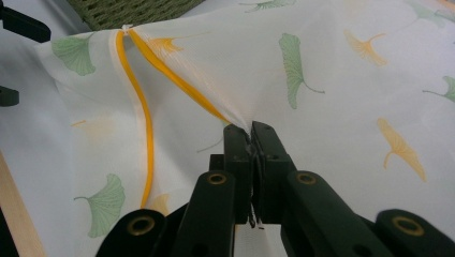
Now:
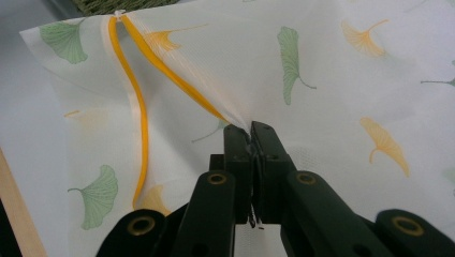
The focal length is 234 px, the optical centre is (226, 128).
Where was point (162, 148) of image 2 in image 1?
[168, 157]
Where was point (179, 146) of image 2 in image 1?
[185, 155]
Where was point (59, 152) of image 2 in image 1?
[66, 161]
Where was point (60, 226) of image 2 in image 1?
[67, 235]
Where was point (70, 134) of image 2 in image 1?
[77, 143]
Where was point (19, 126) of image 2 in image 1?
[28, 136]
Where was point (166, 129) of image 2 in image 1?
[172, 138]
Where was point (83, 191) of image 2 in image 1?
[90, 199]
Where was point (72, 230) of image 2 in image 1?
[79, 239]
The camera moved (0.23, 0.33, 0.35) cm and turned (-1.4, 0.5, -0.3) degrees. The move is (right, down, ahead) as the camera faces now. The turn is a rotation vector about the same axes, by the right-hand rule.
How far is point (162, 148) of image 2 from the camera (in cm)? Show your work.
Same point in image 1: (168, 157)
Lens distortion: small
Without the rotation = (168, 157) rotated by (1.4, -0.5, 0.3) degrees = (166, 151)
Disparity in x = 166 - 162 = 4 px, too small to triangulate
Depth by eye ~ 22.6 cm
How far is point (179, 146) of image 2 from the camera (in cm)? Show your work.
Same point in image 1: (185, 155)
Lens distortion: small
Without the rotation = (185, 155) rotated by (1.4, -0.5, 0.3) degrees = (183, 149)
Disparity in x = 183 - 179 = 4 px, too small to triangulate
Depth by eye ~ 22.5 cm
